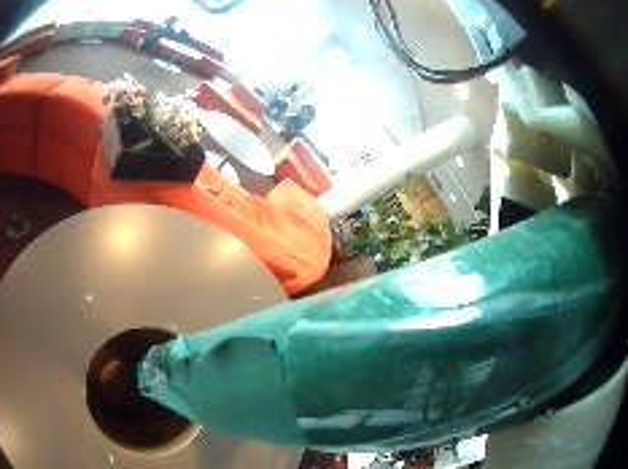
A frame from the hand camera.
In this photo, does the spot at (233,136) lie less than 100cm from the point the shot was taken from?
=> No.
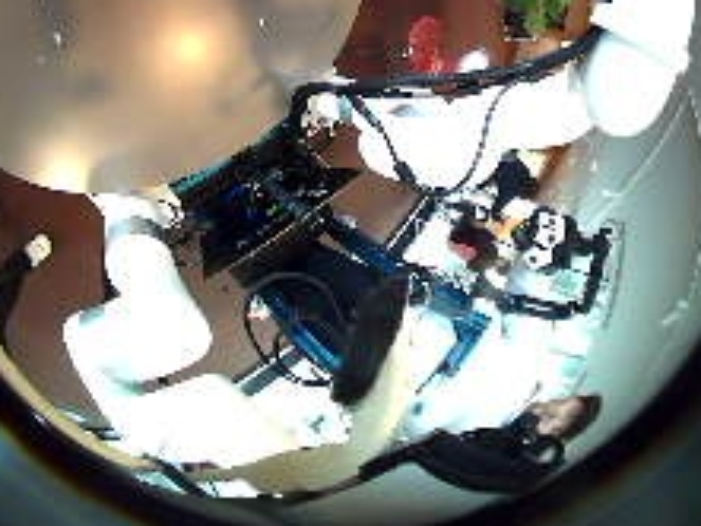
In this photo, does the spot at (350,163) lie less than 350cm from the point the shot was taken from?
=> Yes.
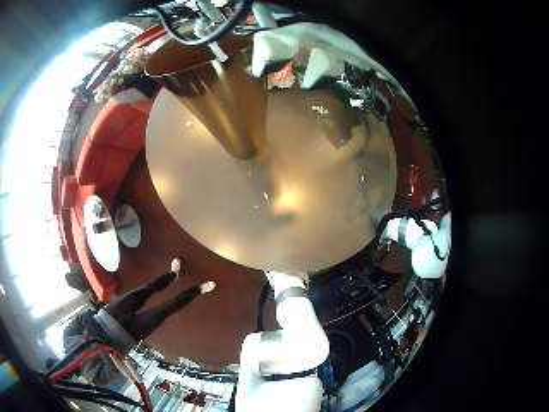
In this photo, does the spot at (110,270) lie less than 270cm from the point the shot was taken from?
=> Yes.
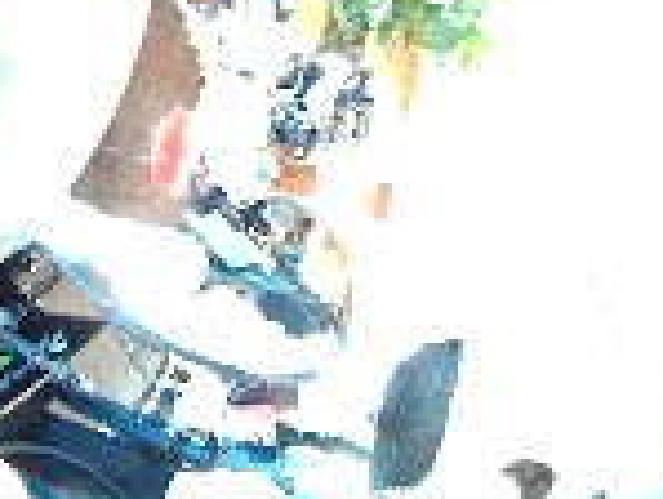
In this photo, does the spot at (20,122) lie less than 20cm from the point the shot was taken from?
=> No.
